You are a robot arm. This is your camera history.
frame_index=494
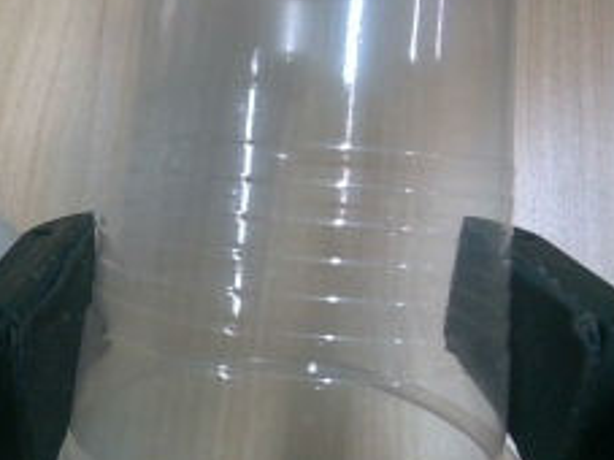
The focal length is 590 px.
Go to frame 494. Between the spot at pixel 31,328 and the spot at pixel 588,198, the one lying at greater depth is the spot at pixel 588,198.
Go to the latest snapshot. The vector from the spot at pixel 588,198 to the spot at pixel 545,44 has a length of 5.4 cm.
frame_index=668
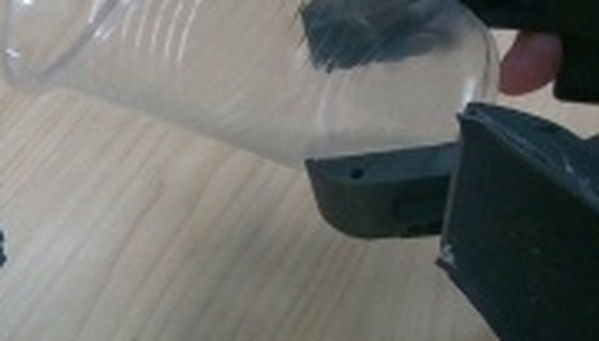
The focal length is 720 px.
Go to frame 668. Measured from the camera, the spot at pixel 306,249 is 28.9 cm away.
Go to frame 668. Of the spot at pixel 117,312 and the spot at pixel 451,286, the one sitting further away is the spot at pixel 451,286.
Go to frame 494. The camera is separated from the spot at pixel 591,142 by 19.4 cm.
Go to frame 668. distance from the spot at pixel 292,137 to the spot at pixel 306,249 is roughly 14.2 cm
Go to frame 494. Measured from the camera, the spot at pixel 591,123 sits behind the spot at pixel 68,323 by 11.4 cm.
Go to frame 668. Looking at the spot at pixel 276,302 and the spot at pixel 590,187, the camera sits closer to the spot at pixel 590,187.
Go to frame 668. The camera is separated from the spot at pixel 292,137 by 15.2 cm.
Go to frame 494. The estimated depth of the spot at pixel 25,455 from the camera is 6.9 cm.
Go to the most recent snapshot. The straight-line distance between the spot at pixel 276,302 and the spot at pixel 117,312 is 5.8 cm.
